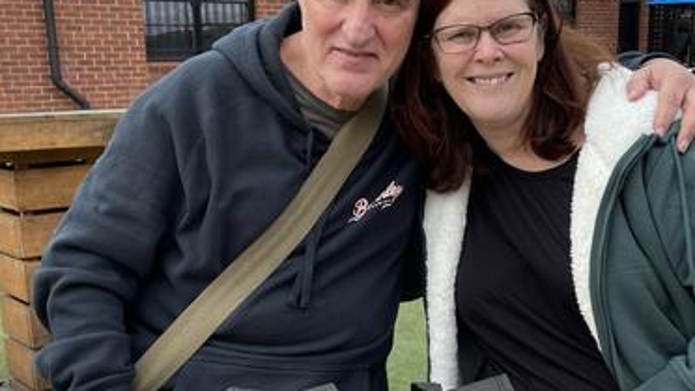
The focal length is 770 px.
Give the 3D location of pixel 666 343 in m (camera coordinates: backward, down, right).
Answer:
(-1.53, 0.30, 0.65)

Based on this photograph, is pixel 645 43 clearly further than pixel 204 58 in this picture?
Yes

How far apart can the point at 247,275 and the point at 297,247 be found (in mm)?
125

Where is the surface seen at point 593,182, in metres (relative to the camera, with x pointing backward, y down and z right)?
(-1.58, -0.03, 0.52)

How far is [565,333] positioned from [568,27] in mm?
722

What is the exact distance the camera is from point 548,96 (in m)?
1.71

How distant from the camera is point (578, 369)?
1689 mm

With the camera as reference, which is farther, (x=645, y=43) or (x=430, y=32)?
(x=645, y=43)

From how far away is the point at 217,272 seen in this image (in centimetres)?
174

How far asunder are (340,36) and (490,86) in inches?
13.8

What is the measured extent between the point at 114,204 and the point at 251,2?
11379 millimetres

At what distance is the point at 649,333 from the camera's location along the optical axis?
1531 millimetres

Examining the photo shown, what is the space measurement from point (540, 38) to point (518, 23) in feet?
0.35

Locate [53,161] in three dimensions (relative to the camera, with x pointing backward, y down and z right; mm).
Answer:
(-3370, -146, -1241)

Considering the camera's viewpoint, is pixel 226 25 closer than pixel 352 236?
No

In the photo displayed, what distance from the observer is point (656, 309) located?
1.52 meters

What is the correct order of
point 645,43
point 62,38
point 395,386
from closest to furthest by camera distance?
point 395,386 → point 62,38 → point 645,43

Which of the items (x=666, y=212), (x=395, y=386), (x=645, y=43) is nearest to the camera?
(x=666, y=212)

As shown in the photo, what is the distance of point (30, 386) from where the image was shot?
142 inches

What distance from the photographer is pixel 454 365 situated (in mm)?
1884

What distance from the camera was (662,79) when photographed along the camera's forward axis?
5.40ft

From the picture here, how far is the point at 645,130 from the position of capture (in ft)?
5.11

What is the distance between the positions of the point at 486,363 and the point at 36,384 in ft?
8.11
